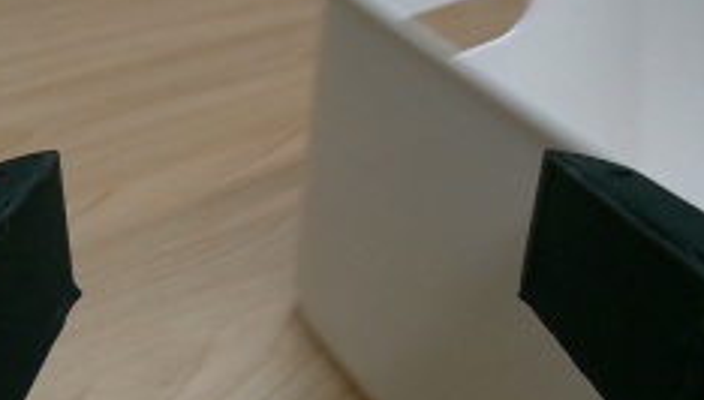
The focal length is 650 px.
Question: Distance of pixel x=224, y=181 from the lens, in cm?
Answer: About 32.1 centimeters.

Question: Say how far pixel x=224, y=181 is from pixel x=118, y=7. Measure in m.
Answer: About 0.193 meters.

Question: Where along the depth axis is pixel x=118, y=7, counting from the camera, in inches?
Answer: About 17.1 inches.

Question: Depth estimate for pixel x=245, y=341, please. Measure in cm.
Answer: About 25.4 centimeters.

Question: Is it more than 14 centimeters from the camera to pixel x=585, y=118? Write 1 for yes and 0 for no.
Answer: 1

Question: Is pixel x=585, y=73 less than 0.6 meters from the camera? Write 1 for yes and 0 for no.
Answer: 1

